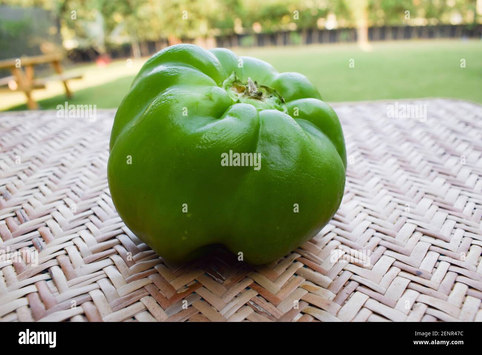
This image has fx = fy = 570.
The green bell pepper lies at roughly 213 millimeters from the camera.
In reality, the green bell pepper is 90 millimeters wide.
